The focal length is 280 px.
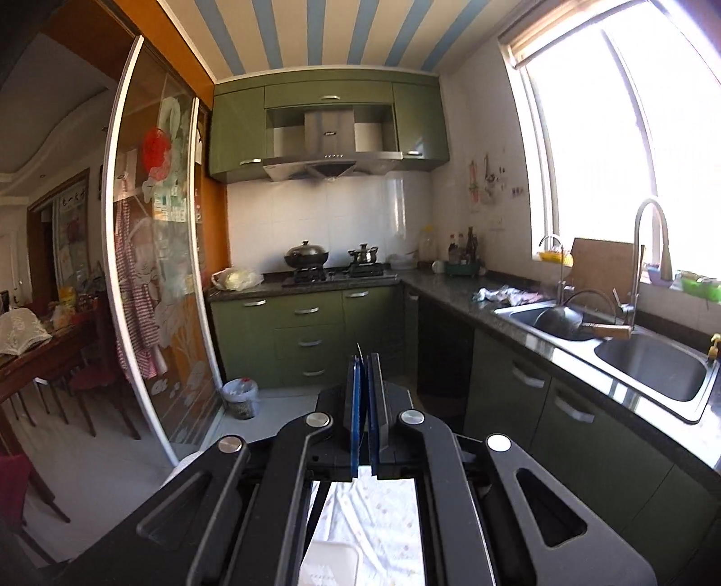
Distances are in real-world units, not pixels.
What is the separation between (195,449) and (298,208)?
1.849 m

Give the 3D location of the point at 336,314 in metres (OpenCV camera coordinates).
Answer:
(-0.136, 0.105, 1.767)

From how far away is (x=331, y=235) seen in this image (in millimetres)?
2197

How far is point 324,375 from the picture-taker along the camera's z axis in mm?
1858

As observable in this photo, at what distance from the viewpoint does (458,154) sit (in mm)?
1749

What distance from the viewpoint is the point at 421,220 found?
228.1 centimetres

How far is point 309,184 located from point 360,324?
119.7 centimetres

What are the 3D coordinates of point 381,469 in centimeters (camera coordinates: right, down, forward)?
(0.7, 4.7, 6.6)

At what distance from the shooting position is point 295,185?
2.070 metres

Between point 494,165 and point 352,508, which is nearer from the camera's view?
point 352,508

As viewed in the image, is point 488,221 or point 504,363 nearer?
point 504,363

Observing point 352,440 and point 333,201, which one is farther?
point 333,201

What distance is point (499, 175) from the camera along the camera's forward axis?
4.577 feet

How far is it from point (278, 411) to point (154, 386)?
91.2 cm

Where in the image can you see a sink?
(649,370)

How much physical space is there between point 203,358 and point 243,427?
19.62 inches

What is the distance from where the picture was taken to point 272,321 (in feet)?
5.639

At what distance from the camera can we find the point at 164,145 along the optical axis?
1.019 m
